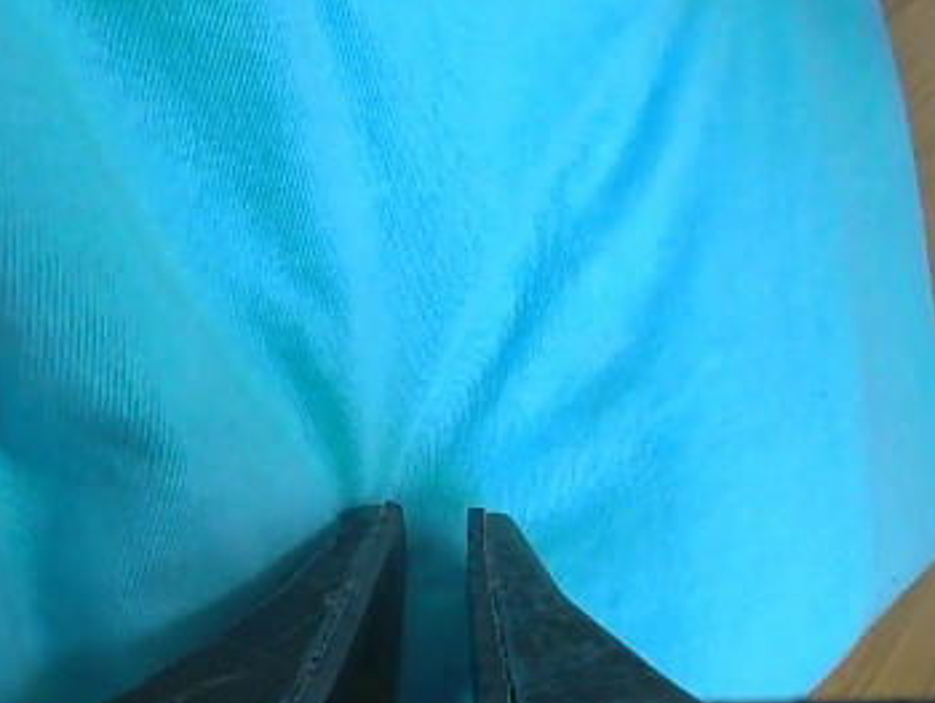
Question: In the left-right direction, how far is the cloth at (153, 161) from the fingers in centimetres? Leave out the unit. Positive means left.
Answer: 3.0

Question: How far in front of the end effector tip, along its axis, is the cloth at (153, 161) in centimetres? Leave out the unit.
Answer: 1.6

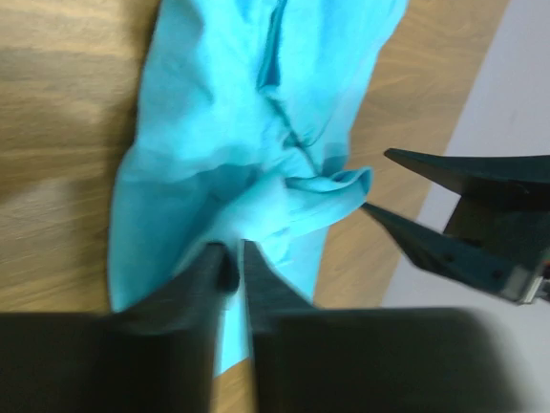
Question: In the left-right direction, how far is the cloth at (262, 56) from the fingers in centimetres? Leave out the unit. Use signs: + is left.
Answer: -1.4

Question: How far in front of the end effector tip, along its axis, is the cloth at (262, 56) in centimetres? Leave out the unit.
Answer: 9.6

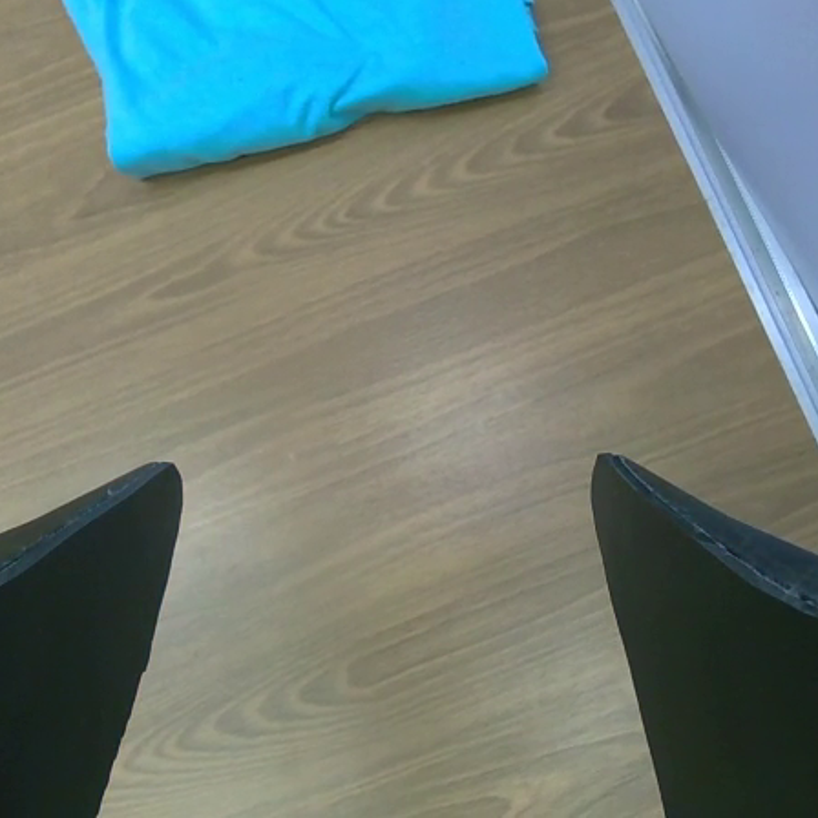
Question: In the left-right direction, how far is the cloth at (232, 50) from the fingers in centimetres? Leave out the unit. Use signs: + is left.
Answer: 8.2

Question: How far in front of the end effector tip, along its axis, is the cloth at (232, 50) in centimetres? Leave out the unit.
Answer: 27.9

